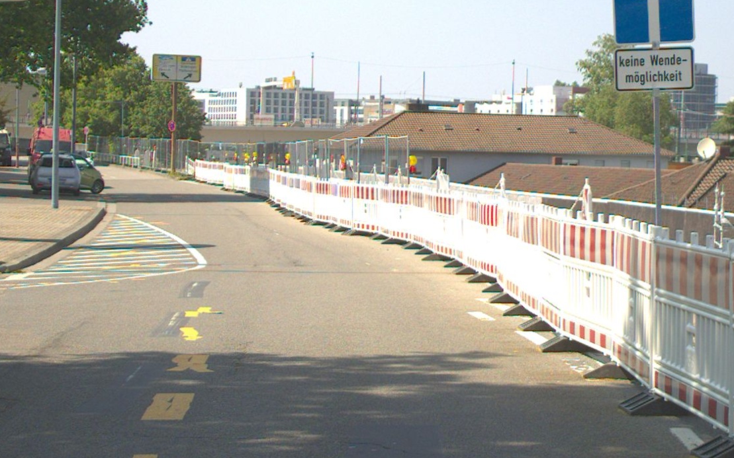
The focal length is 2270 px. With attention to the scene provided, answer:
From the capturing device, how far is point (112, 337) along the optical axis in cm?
1950

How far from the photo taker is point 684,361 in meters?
13.1

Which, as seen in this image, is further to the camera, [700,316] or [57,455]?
[700,316]

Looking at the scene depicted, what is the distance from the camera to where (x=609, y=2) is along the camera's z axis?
55.0 ft

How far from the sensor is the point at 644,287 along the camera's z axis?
15.0m

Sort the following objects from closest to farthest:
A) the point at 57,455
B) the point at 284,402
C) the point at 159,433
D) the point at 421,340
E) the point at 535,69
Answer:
the point at 57,455 → the point at 159,433 → the point at 284,402 → the point at 535,69 → the point at 421,340

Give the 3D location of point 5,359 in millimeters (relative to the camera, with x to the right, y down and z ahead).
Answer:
(-2754, 991, 17356)

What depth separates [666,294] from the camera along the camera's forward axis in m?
13.7

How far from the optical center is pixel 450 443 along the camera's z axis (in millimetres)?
12346

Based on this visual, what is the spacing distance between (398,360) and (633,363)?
8.16ft

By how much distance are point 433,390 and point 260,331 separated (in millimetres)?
5439

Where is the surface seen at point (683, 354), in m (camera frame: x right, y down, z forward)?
(1.85, 0.73, 13.23)

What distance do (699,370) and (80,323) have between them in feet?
31.6

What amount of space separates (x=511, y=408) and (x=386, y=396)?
0.98 metres

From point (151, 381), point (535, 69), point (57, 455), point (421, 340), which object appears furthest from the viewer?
point (421, 340)

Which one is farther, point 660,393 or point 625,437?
point 660,393

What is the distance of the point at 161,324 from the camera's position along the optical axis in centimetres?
2124

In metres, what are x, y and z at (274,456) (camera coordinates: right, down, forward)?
(-0.48, 1.18, 11.83)

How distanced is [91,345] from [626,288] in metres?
4.95

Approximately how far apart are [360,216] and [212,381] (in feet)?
107

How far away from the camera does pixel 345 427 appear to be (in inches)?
517

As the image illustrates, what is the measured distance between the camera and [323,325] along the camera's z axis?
2095cm
